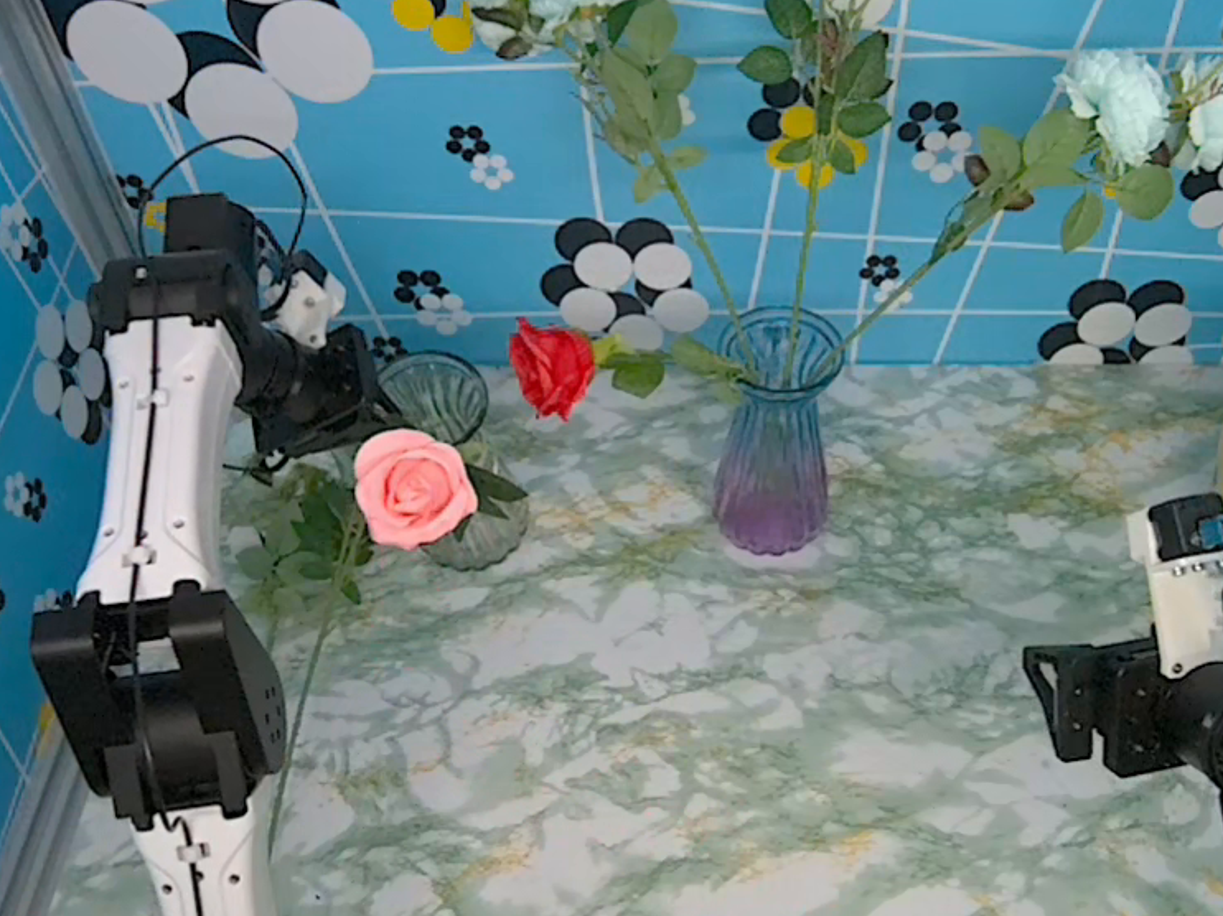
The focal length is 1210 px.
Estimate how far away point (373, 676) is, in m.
1.02
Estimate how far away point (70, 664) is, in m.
0.58
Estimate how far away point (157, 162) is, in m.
1.07
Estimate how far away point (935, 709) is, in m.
1.00
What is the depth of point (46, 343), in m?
1.04
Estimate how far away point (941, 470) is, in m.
1.16
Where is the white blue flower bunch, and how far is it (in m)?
(1121, 127), 0.752 m
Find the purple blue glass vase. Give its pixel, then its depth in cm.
(775, 467), 107.7 cm
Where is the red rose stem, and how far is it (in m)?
(645, 371), 0.884 m
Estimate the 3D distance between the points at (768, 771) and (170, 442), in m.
0.53
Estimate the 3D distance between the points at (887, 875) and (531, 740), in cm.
29.8
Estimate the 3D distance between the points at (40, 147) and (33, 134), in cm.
1.5
